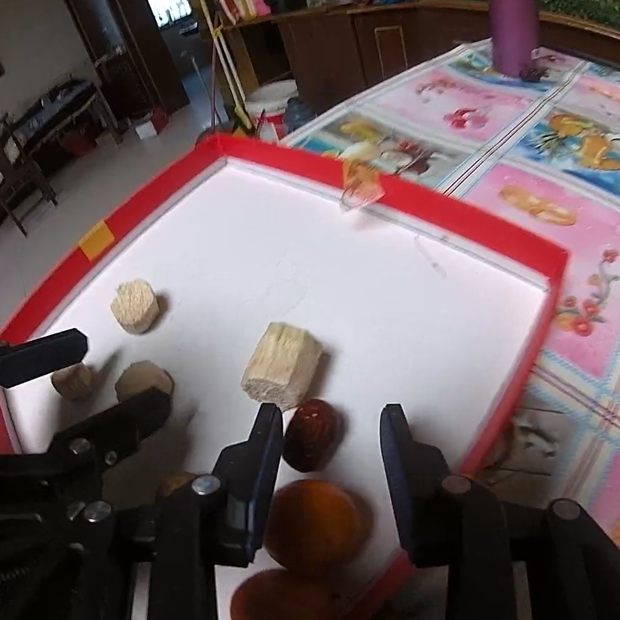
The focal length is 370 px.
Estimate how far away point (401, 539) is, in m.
0.075
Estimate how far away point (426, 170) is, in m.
0.246
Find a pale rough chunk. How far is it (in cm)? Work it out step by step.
Pixel: (279, 374)
Endpoints: (253, 354), (311, 377)
Size in the image = sqrt((311 - 253)**2 + (377 - 354)**2) = 62 px
Real size ~ 2.4 cm
Depth = focal length * real size / size in the image = 370 * 2.4 / 62 = 14.3 cm
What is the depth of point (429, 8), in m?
0.937
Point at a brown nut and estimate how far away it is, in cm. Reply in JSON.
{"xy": [312, 428], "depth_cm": 13.0}
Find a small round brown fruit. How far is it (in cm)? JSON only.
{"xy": [282, 614], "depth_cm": 8.3}
